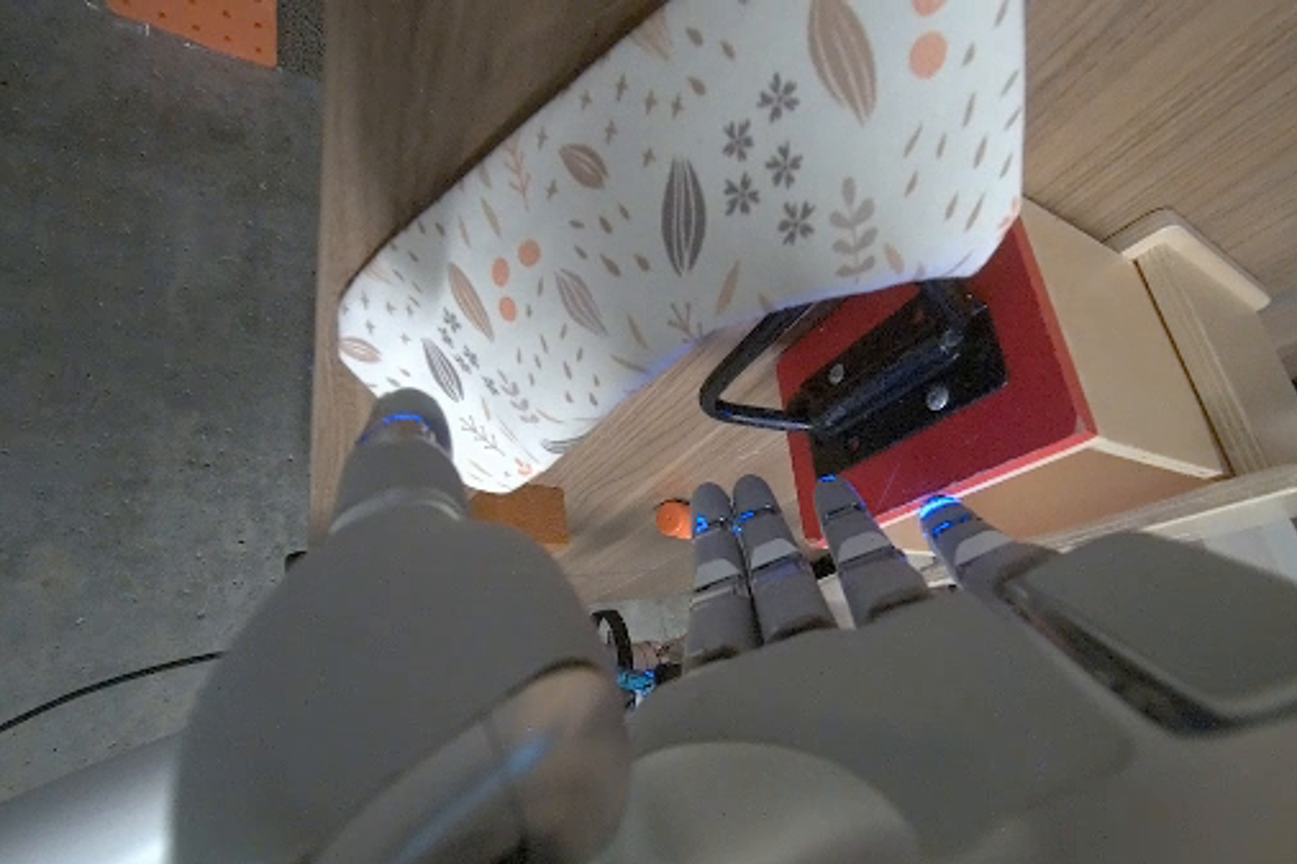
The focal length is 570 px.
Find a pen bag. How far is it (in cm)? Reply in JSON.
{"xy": [708, 208], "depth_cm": 11.6}
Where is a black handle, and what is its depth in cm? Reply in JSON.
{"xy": [888, 385], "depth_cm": 20.9}
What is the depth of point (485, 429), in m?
0.195
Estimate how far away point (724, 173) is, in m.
0.113
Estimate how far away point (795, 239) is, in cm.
11.2
